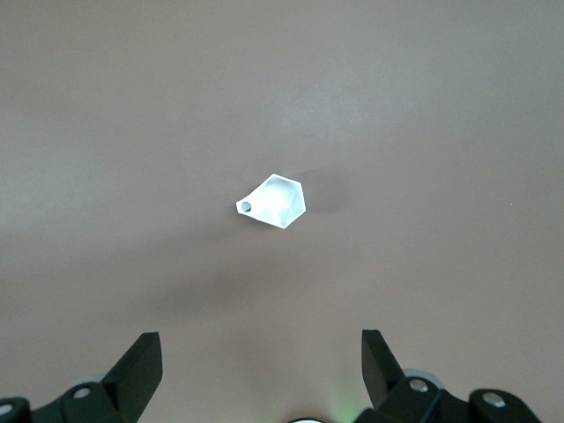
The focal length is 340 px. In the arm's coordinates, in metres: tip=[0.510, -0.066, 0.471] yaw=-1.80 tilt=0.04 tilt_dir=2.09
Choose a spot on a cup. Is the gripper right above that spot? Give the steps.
Cup: pixel (274, 201)
Where the gripper would land: (283, 212)
Gap right in the picture ≈ -0.015 m
Gap up in the picture ≈ 0.019 m
Picture right, in the arm's axes = (cos(yaw), sin(yaw)) = (cos(-1.80), sin(-1.80)) = (-0.227, -0.974)
Picture up, in the arm's axes = (-sin(yaw), cos(yaw)) = (0.974, -0.227)
Move = gap right × picture right + gap up × picture up = -0.015 × (-0.227, -0.974) + 0.019 × (0.974, -0.227) = (0.022, 0.010) m
New position = tip + move = (0.510, -0.066) + (0.022, 0.010) = (0.532, -0.056) m
Distance to move = √(0.022² + 0.010²) = 0.024 m
Lined up (within 0.02 m)? 0.024 ≥ 0.02, so no
